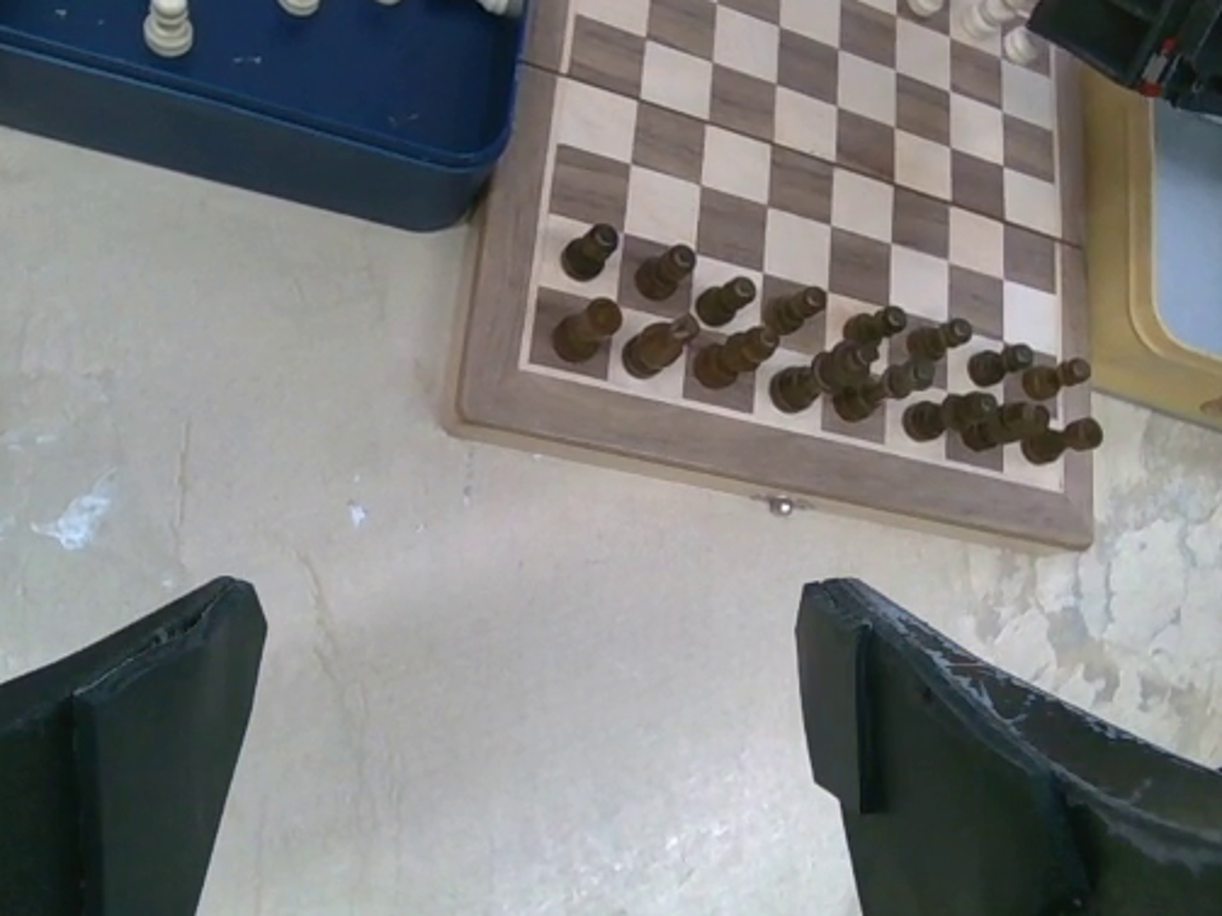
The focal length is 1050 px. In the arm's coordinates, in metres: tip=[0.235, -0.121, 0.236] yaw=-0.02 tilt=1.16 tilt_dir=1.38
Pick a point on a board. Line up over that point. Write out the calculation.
Board: at (771, 122)
Spot straight below the gripper: (326, 680)
Gap right in the picture ~ 0.162 m
Gap up in the picture ~ 0.230 m
Picture right, in the arm's axes = (cos(yaw), sin(yaw)) = (cos(-0.02), sin(-0.02)) = (1.000, -0.020)
Picture up, in the arm's axes = (-sin(yaw), cos(yaw)) = (0.020, 1.000)
Move = gap right * picture right + gap up * picture up = 0.162 * (1.000, -0.020) + 0.230 * (0.020, 1.000) = (0.167, 0.227) m
Target = tip + move = (0.235, -0.121) + (0.167, 0.227) = (0.402, 0.106) m
Length of the move = sqrt(0.167**2 + 0.227**2) = 0.282 m
Lined up before the move (within 0.02 m)? 0.282 >= 0.02, so no
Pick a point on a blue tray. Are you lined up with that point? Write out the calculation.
Blue tray: at (370, 76)
Spot straight below the gripper: (326, 680)
Gap right in the picture ~ -0.002 m
Gap up in the picture ~ 0.225 m
Picture right, in the arm's axes = (cos(yaw), sin(yaw)) = (cos(-0.02), sin(-0.02)) = (1.000, -0.020)
Picture up, in the arm's axes = (-sin(yaw), cos(yaw)) = (0.020, 1.000)
Move = gap right * picture right + gap up * picture up = -0.002 * (1.000, -0.020) + 0.225 * (0.020, 1.000) = (0.003, 0.225) m
Target = tip + move = (0.235, -0.121) + (0.003, 0.225) = (0.238, 0.104) m
Length of the move = sqrt(0.003**2 + 0.225**2) = 0.225 m
Lined up (within 0.02 m)? 0.225 >= 0.02, so no
